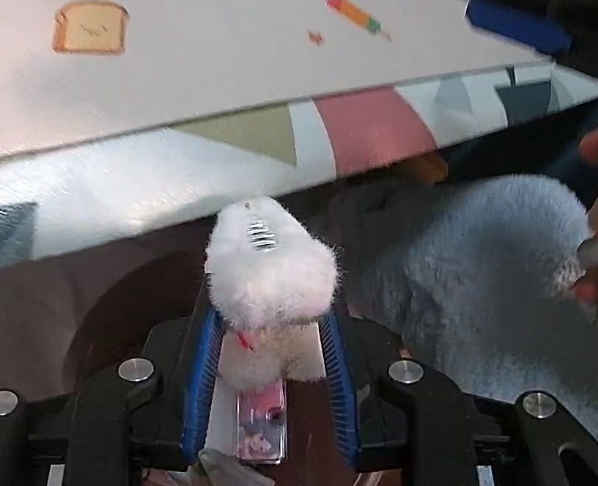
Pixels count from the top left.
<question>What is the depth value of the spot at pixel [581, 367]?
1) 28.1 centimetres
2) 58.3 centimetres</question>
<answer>1</answer>
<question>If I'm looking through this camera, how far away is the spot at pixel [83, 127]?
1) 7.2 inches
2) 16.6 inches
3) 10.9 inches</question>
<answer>1</answer>
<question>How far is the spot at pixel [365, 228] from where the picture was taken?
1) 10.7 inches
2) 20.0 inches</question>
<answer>2</answer>
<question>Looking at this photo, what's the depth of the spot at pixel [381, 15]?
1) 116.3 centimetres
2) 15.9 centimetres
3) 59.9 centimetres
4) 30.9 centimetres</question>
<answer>4</answer>
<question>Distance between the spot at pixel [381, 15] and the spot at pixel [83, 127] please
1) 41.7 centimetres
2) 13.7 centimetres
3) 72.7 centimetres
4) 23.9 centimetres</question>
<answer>4</answer>
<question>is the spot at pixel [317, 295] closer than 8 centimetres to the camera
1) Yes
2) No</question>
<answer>2</answer>
